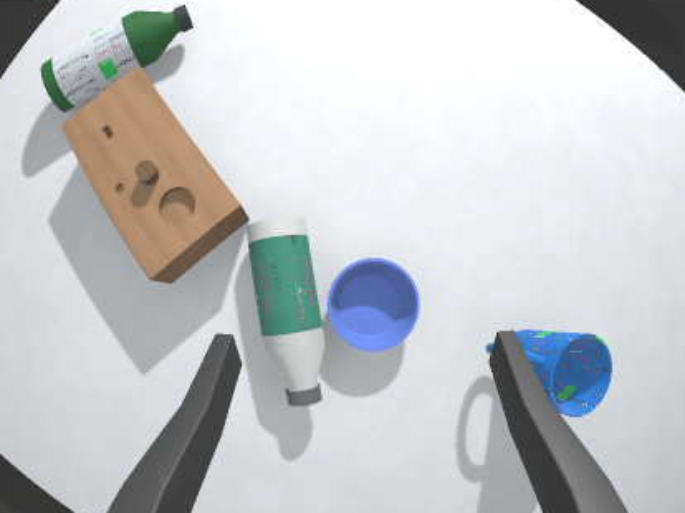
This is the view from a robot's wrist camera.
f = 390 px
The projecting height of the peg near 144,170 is 0.013 metres.
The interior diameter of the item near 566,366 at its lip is 0.070 metres.
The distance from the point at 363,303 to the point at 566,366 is 0.225 metres.
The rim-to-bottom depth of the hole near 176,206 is 0.008 metres.
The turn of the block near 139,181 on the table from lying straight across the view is 50°.
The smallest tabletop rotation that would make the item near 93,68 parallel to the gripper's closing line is 28°.
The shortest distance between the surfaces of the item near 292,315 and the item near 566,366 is 0.144 metres.
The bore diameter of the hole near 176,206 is 0.033 metres.
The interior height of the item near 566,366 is 0.095 metres.
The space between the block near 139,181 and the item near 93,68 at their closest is 0.025 metres.
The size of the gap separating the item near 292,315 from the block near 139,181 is 0.011 metres.
